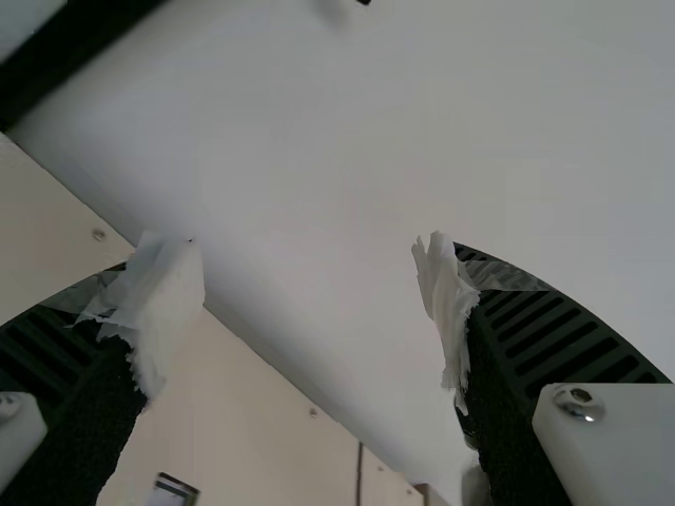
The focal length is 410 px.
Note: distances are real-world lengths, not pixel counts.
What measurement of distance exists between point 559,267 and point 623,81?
228 mm

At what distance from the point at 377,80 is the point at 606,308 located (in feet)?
1.416

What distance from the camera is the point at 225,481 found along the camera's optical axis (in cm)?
50.0

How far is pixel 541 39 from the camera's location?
0.355 m

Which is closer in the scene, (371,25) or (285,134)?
(371,25)

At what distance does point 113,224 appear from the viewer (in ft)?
1.728

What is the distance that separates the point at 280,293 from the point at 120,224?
0.226m

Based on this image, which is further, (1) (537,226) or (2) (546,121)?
(1) (537,226)

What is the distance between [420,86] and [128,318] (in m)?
0.363

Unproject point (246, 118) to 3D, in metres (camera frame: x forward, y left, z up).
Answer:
(0.421, 0.094, 0.131)

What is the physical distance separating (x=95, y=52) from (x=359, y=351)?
51.3cm

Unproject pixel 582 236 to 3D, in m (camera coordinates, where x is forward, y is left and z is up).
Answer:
(0.479, -0.288, 0.011)

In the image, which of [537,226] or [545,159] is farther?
[537,226]

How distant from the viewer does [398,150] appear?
432mm

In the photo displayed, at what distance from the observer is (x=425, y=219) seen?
0.486 m

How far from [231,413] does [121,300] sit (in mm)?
502

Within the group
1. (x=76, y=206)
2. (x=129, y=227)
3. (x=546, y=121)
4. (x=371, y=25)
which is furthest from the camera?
(x=129, y=227)

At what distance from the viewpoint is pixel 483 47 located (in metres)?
0.363

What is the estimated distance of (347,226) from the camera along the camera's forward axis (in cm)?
50.0

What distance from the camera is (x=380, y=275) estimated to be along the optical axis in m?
0.547

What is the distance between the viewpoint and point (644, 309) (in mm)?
532

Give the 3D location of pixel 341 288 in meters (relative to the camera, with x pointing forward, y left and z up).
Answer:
(0.568, -0.005, -0.058)

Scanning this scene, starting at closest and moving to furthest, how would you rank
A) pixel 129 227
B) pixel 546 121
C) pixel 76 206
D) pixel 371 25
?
pixel 371 25
pixel 546 121
pixel 76 206
pixel 129 227
